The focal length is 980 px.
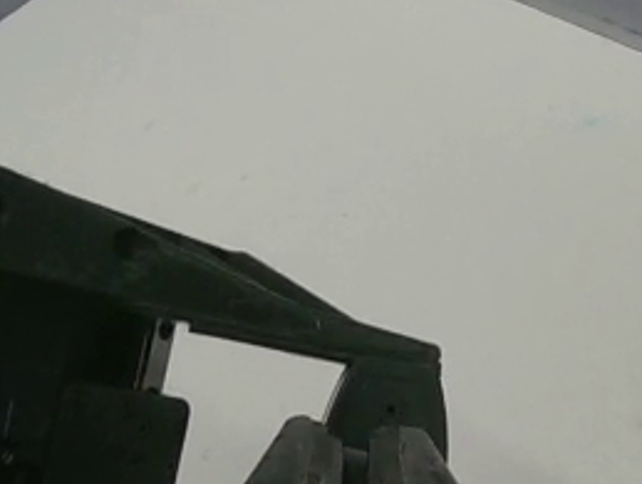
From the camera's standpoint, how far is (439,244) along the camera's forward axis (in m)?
0.57

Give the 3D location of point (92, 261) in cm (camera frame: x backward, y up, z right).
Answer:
(-22.2, -0.5, -5.1)

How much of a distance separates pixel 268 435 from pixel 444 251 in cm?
15.1

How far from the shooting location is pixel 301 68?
27.28 inches

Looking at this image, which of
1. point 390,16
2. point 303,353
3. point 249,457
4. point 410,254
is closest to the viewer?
point 303,353

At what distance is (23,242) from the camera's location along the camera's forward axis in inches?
8.44

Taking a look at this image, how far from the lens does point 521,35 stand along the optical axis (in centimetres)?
68.0

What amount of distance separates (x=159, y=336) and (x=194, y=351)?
27.5cm

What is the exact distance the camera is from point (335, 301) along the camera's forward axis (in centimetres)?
55.9

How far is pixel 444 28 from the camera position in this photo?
697 millimetres

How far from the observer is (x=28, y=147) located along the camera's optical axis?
2.246ft

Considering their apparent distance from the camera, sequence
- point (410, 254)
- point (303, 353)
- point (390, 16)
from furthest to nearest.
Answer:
point (390, 16) → point (410, 254) → point (303, 353)

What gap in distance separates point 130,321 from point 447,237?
332 millimetres

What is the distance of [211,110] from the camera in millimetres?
681

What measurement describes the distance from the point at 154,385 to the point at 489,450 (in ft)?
0.82

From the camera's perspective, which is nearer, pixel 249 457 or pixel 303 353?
pixel 303 353

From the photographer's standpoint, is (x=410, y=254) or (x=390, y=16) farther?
(x=390, y=16)

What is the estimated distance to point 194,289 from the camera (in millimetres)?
229

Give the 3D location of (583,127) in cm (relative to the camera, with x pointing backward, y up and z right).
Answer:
(-61.6, 7.2, 16.7)

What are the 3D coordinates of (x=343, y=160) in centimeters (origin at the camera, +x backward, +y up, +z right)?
(-63.1, 5.1, 1.5)

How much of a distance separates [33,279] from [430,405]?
95 millimetres

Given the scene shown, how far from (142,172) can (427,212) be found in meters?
0.19
